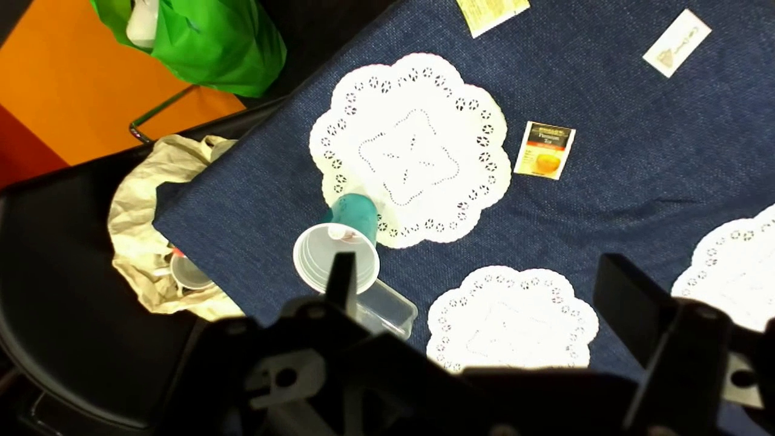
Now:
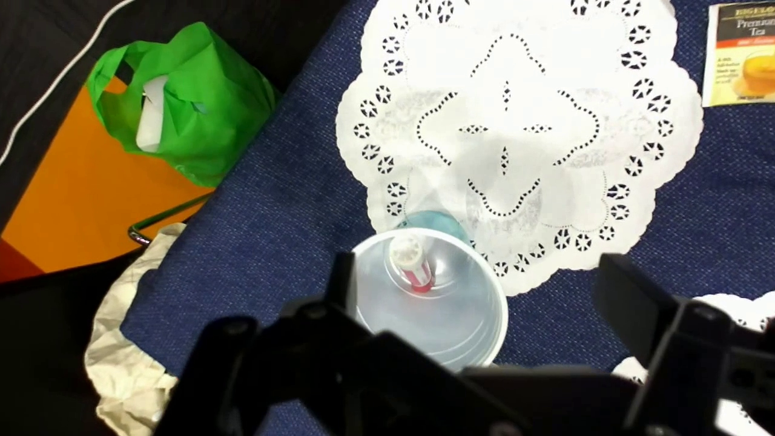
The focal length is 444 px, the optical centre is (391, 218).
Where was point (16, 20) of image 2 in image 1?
out of view
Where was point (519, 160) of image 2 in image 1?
[413, 178]
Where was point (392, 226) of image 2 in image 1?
[335, 198]
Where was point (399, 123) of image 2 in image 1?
[349, 142]
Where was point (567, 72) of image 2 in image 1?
[447, 138]
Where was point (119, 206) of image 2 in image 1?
[99, 78]
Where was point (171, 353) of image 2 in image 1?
[185, 243]
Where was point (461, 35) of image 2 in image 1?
[392, 102]
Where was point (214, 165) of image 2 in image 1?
[199, 72]
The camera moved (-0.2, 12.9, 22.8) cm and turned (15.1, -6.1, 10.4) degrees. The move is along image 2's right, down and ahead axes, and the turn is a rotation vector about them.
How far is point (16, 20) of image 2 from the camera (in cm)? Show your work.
Same point in image 1: out of view, so can't triangulate
Estimated depth ≈ 109.9 cm
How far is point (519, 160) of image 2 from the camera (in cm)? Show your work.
Same point in image 1: (413, 178)
Lens distortion: small
Corrected for the turn = (413, 178) rotated by (-15.1, 6.1, -10.4) degrees = (464, 288)
Shift in y = 288 - 160 = 128 px
Pixels from centre = 288 - 218 = 70 px
Depth = (focal length · move down - pixels from centre · move ahead) / shift = (444 · 12.9 - 70 · 22.8) / 128 = (5727.6 - 1596) / 128 = 4131.6 / 128 = 32.3 cm
